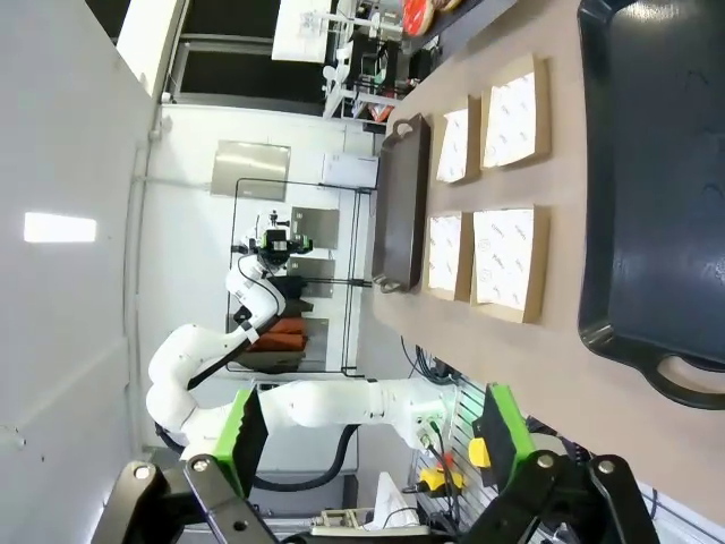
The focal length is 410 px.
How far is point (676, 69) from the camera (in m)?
0.256
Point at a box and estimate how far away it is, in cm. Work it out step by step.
Pixel: (510, 237)
Endpoints: (507, 319), (512, 208)
Size in pixels = √((512 - 507)² + (319 - 208)²) = 111 px
Real size ≈ 14.5 cm
Distance from the camera = focal length · real size / size in pixels = 410 · 14.5 / 111 = 53.6 cm
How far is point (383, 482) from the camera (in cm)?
123.2
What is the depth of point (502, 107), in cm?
53.6
